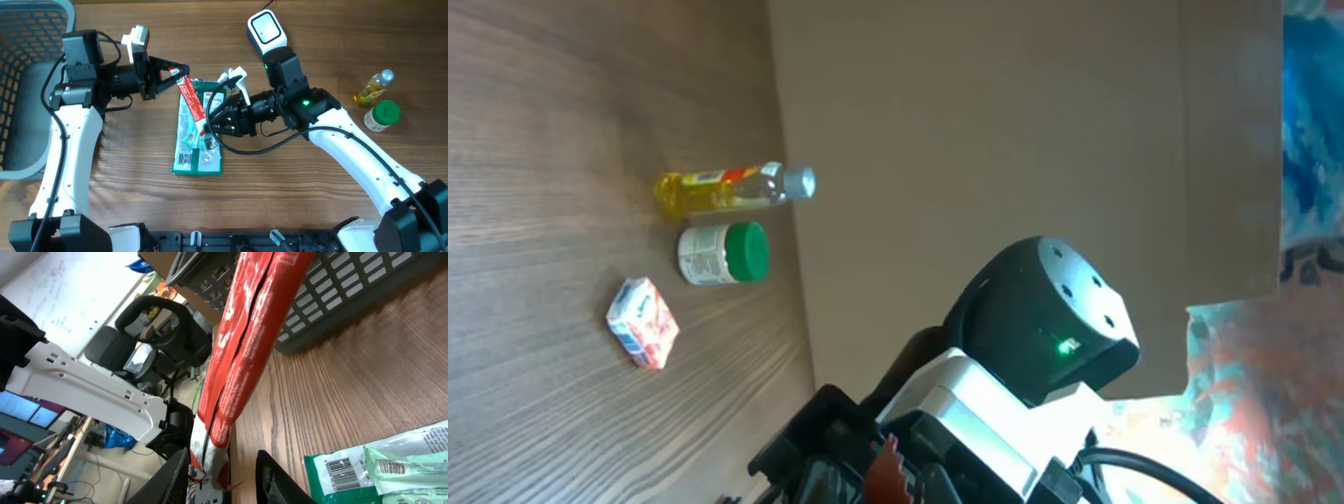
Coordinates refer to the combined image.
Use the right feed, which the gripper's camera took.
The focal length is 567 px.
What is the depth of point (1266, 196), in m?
0.887
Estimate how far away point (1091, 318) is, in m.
0.230
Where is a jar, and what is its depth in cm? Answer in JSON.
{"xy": [725, 252], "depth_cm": 60.5}
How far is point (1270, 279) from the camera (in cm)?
91.9
